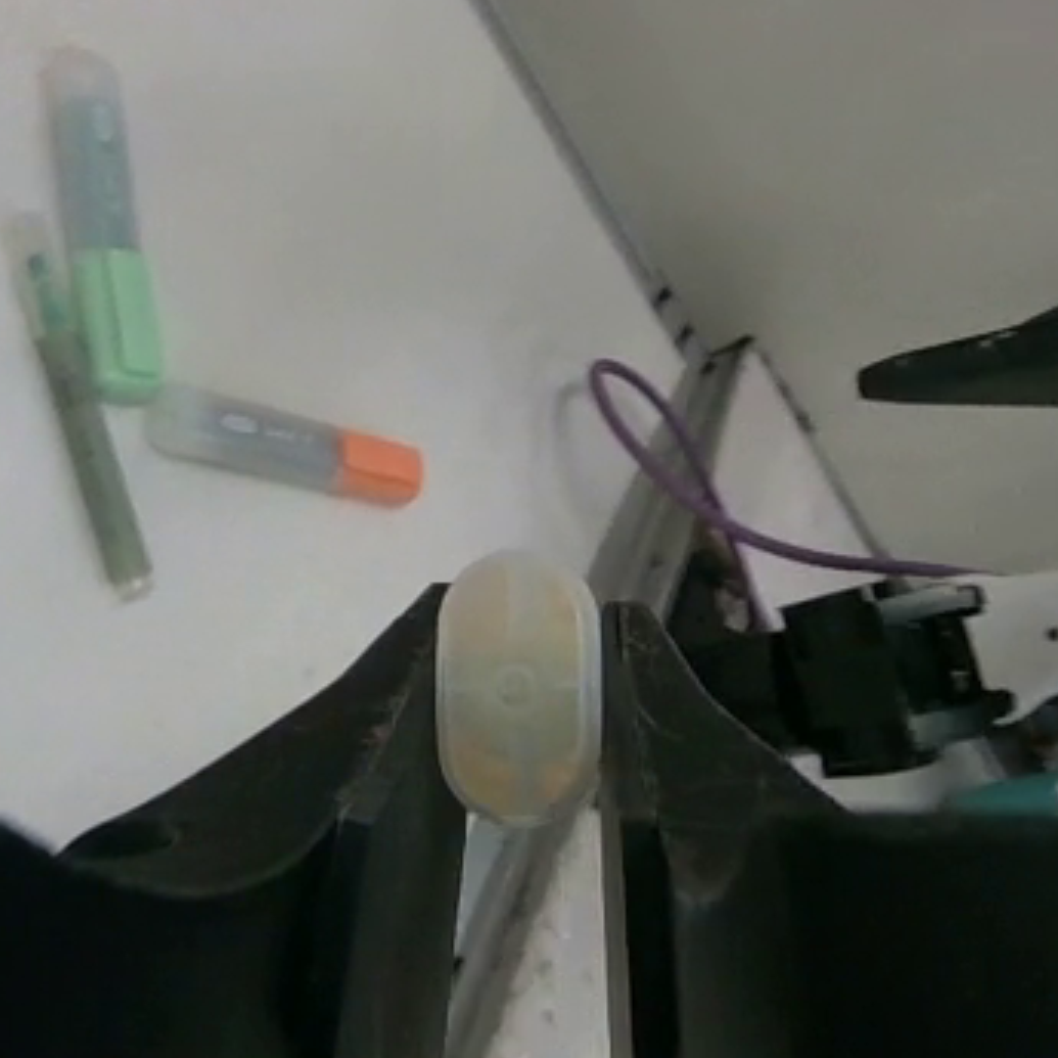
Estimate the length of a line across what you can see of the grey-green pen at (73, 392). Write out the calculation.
Real size ≈ 10.7 cm
Edges: (30, 256), (137, 595)
Apparent size = √((137 − 30)² + (595 − 256)²) = 355 px
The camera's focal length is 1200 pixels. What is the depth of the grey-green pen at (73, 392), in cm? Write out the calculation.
Depth = focal length × real size / apparent size = 1200 × 10.7 / 355 = 36.2 cm
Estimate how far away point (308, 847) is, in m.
0.070
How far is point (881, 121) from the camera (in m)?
0.738
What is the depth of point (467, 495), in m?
0.508
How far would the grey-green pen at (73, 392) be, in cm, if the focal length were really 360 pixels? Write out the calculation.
Depth = focal length × real size / apparent size = 360 × 10.7 / 355 = 10.9 cm
